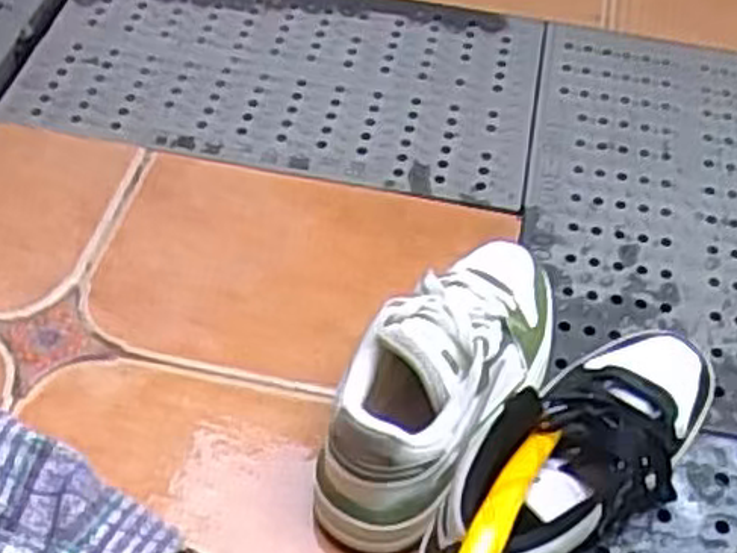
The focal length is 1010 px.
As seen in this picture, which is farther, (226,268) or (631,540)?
(226,268)

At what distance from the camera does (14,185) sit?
36.27 inches

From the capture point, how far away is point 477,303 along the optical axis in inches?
28.82

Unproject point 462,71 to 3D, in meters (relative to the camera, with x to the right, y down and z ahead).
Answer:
(0.103, -0.223, 1.102)

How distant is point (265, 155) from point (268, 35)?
228 mm

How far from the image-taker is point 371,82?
109.5cm

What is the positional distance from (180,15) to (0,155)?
1.090 ft

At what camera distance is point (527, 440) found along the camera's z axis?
2.042 feet

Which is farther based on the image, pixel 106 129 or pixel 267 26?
pixel 267 26

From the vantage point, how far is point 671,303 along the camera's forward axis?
849 mm

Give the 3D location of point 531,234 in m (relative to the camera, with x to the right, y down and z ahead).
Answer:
(0.147, -0.038, 0.904)

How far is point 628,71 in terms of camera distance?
107.3 centimetres

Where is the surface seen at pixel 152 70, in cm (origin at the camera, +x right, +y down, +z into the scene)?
(-23.5, -22.4, 111.0)

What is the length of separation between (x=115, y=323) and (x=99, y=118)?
0.981ft

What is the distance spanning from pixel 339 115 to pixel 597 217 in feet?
0.948

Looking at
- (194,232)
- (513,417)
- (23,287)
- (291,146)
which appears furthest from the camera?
(291,146)

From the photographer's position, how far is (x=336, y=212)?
0.930 metres

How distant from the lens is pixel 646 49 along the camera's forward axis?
110.9 cm

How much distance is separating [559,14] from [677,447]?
713 mm

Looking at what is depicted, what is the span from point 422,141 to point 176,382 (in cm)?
37.2

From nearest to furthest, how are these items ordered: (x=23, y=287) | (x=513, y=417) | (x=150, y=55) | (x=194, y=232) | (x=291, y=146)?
(x=513, y=417), (x=23, y=287), (x=194, y=232), (x=291, y=146), (x=150, y=55)

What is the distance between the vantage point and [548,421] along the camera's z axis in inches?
25.14
